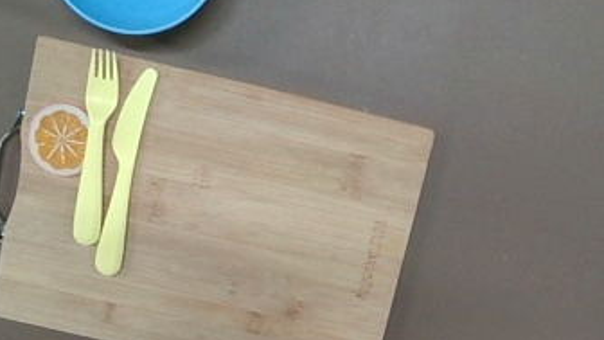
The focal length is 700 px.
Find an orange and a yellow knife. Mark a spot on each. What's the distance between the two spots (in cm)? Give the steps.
Orange: at (58, 130), depth ≈ 56.3 cm
Yellow knife: at (130, 121), depth ≈ 56.3 cm
Difference in the image plane ≈ 5.9 cm
Depth difference = 56.3 - 56.3 = 0.0 cm
Distance = √(difference in the image plane² + depth difference²) = √(5.9² + 0.0²) = 5.9 cm
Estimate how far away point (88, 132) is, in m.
0.563
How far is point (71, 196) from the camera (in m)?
0.574
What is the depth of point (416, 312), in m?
0.613
